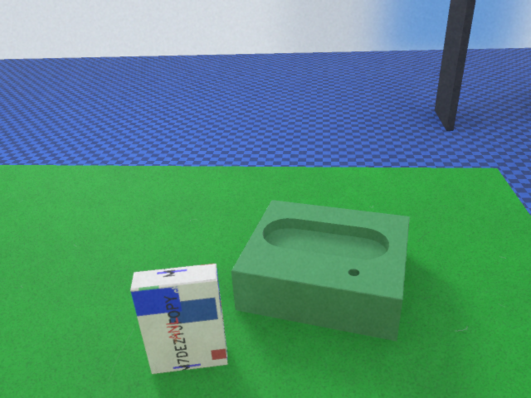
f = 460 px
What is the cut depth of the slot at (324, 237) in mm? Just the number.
10
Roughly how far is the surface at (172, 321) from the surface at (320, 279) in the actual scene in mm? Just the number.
101
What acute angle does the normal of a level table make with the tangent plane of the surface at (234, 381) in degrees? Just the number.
90
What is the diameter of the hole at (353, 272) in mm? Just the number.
8
